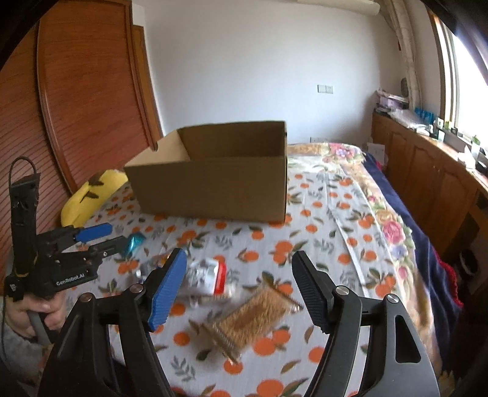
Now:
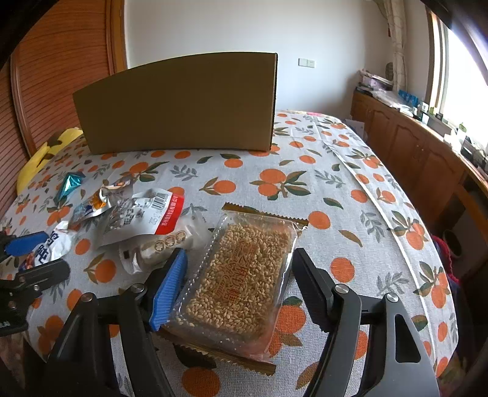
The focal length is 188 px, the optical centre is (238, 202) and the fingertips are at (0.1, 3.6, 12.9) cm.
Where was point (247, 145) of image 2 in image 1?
[267, 219]
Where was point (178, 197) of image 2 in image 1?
[223, 265]
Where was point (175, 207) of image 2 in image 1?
[222, 274]
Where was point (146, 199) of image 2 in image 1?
[203, 269]
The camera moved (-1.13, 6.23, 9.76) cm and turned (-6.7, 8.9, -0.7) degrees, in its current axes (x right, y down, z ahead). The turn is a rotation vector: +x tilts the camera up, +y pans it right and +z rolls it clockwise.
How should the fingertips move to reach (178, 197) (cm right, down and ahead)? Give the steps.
In image 1: (223, 265)
Lens distortion: too large to triangulate
Depth by eye ≈ 15.5 cm
Right of the camera ≈ -5.1 cm
Down from the camera ≈ -0.4 cm
From the fingertips = (right, down, depth) − fingertips = (-5.1, -0.4, 15.5) − (0.1, 3.6, 12.9) = (-5.2, -4.0, 2.6) cm
Is that point where the fingertips would close? no
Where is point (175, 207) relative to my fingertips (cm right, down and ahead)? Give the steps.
In image 1: (222, 274)
Lens distortion: too large to triangulate
Depth by eye ≈ 14.1 cm
Right of the camera ≈ -5.0 cm
Down from the camera ≈ 0.4 cm
From the fingertips = (right, down, depth) − fingertips = (-5.0, 0.4, 14.1) − (0.1, 3.6, 12.9) = (-5.1, -3.2, 1.2) cm
Is that point where the fingertips would close? no
